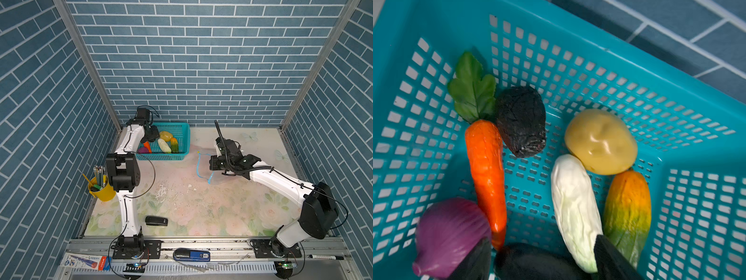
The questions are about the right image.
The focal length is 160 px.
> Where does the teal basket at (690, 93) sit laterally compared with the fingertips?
right 12.8 centimetres
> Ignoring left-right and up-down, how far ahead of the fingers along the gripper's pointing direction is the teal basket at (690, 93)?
7.9 centimetres
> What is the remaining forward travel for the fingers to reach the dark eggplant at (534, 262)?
4.7 centimetres
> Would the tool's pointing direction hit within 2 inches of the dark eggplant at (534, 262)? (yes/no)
no
